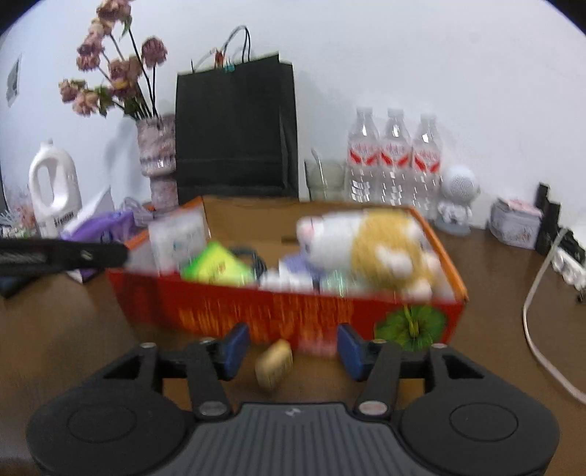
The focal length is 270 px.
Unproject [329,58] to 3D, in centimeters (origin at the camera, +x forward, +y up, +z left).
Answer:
(44.9, 43.1, -7.2)

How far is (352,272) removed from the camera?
0.224 metres

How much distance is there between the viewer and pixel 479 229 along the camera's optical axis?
498 millimetres

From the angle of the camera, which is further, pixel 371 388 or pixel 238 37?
pixel 238 37

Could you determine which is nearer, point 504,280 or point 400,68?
point 504,280

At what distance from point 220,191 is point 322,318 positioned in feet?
1.403

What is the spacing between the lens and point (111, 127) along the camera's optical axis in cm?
68.8

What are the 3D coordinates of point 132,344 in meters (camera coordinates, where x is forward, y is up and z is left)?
(0.230, -0.081, 0.163)

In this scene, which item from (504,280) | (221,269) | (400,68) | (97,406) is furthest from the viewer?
(400,68)

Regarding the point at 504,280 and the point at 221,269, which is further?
the point at 504,280

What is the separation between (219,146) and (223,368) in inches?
19.99

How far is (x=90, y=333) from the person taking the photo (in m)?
0.237

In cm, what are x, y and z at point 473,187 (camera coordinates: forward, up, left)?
(42.3, 14.5, -34.1)

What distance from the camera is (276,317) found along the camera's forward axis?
0.206 m

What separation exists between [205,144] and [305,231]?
386 mm

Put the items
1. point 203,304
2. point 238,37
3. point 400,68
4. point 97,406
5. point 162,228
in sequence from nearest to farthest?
point 97,406, point 203,304, point 162,228, point 400,68, point 238,37

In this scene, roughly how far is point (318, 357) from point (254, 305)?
72mm

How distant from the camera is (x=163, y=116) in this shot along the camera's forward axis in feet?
1.672

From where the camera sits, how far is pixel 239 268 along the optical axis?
24.1 cm

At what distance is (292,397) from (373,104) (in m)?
0.539

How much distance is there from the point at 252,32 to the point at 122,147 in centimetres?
55.8

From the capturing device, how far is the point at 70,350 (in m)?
0.210

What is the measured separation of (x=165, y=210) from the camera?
62.1 centimetres
